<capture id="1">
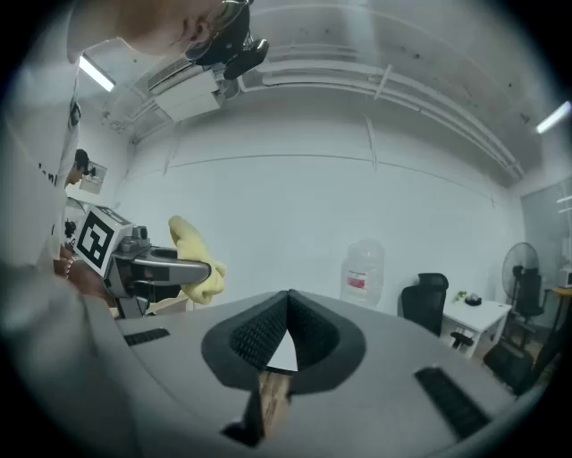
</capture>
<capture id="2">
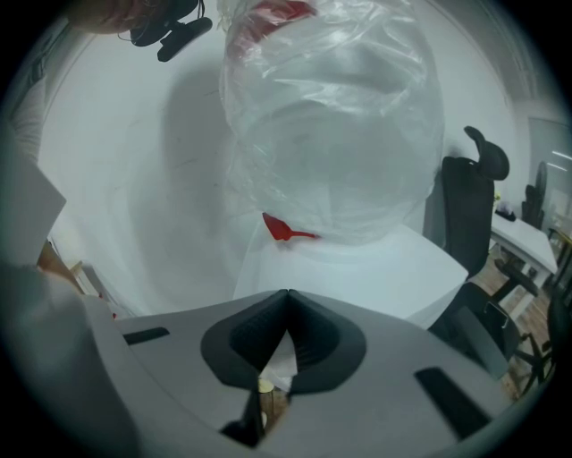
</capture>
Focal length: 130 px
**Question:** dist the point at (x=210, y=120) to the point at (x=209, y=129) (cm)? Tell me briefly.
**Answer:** Roughly 2.2 centimetres.

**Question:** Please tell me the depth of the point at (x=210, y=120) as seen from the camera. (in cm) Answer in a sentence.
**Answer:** I'd estimate 23.4 centimetres.

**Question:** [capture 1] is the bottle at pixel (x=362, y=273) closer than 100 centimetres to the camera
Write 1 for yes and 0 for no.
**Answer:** 1

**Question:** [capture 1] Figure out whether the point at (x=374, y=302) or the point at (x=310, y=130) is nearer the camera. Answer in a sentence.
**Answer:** The point at (x=374, y=302) is the nearer one.

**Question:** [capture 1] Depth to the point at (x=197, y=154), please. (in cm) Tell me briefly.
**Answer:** Looks like 132.6 centimetres.

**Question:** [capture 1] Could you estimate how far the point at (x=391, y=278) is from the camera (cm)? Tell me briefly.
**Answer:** Estimated at 89.9 centimetres.

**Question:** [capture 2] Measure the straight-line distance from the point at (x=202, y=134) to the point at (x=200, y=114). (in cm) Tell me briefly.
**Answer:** About 5.2 centimetres apart.

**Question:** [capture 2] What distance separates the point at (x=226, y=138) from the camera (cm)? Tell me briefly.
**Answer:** Looks like 25.7 centimetres.

